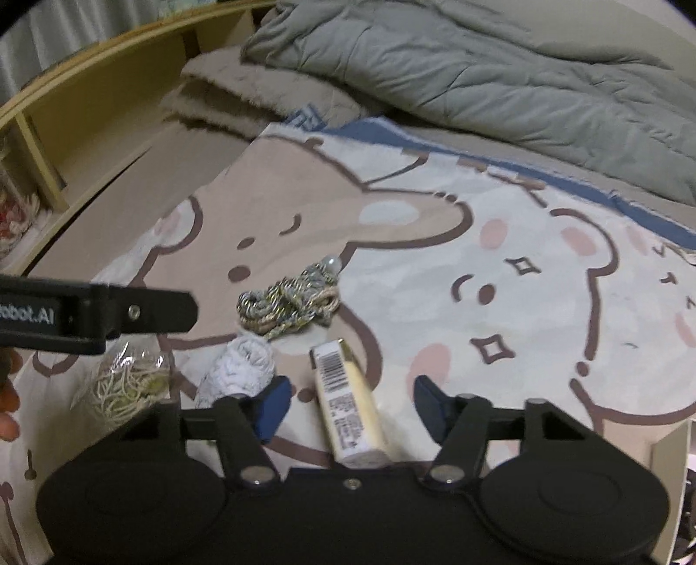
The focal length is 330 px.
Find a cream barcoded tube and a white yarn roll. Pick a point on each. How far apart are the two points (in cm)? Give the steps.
Cream barcoded tube: at (346, 403), depth ≈ 17.3 cm
White yarn roll: at (245, 369), depth ≈ 21.2 cm
Offset across the image ≈ 7.2 cm
Depth offset = 21.2 - 17.3 = 3.9 cm
Straight-line distance = sqrt(offset across the image^2 + depth offset^2) = sqrt(7.2^2 + 3.9^2) = 8.2 cm
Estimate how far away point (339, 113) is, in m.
0.526
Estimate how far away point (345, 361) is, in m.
0.192
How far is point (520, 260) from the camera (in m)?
0.288
